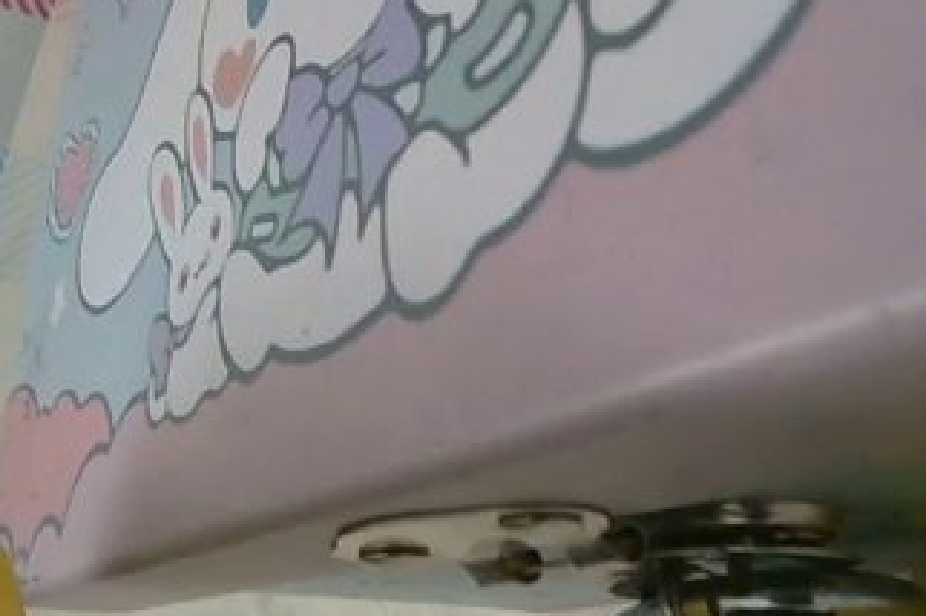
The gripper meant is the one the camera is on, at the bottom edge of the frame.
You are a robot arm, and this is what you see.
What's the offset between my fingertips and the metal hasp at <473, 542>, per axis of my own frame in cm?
Shift 0.0cm to the right, 2.0cm up and 1.4cm back.
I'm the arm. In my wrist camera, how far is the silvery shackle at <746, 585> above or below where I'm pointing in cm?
Moving 1.2cm up aligns it.
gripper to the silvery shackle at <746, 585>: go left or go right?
Easy: right.
